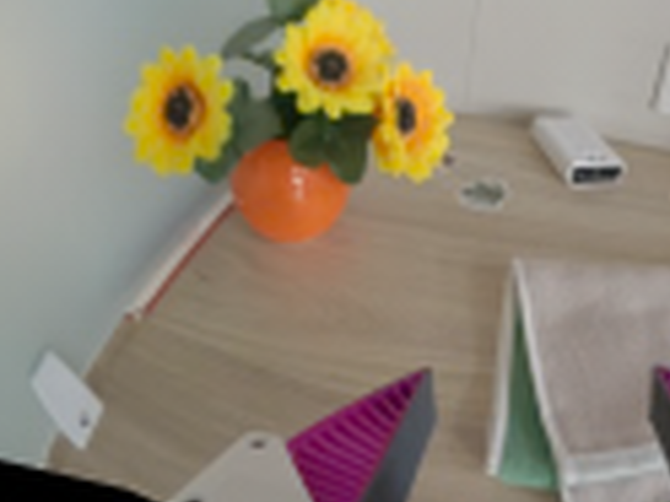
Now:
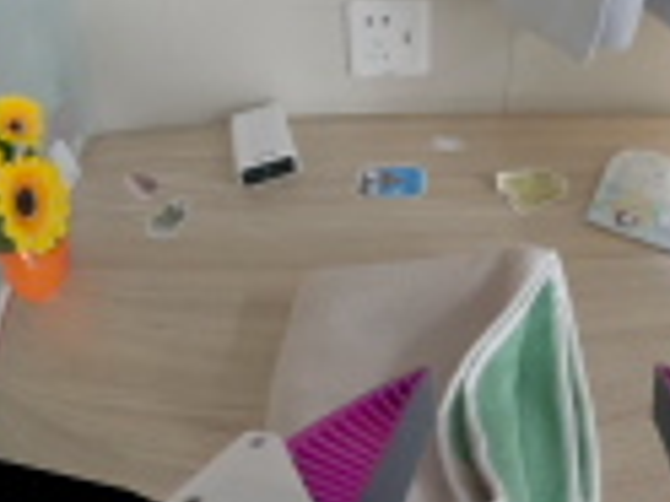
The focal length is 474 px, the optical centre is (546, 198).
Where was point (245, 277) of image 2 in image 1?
[604, 261]
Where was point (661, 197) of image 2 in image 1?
out of view
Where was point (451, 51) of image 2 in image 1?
out of view
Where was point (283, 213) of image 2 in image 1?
[619, 213]
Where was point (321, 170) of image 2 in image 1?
[636, 184]
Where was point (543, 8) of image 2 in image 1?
out of view
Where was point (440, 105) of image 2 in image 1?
out of view
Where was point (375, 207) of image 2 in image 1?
out of view
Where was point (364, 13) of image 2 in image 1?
out of view
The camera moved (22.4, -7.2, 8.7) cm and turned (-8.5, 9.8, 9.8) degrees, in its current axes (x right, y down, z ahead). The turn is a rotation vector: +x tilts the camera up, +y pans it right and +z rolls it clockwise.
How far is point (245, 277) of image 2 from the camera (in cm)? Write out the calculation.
Same point in image 1: (604, 261)
Lens distortion: too large to triangulate
Depth by eye ≈ 31.8 cm
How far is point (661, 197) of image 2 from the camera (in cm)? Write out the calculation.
Same point in image 1: out of view, so can't triangulate
Depth by eye ≈ 46.7 cm
